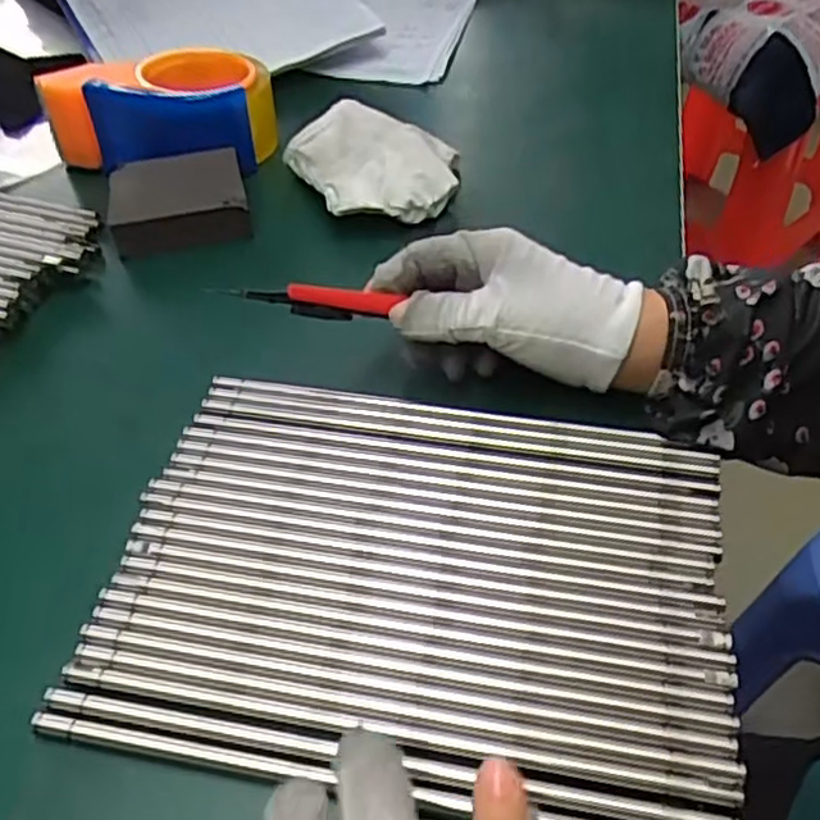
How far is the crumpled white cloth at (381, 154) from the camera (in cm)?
51.0
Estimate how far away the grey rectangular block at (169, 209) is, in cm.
49.2
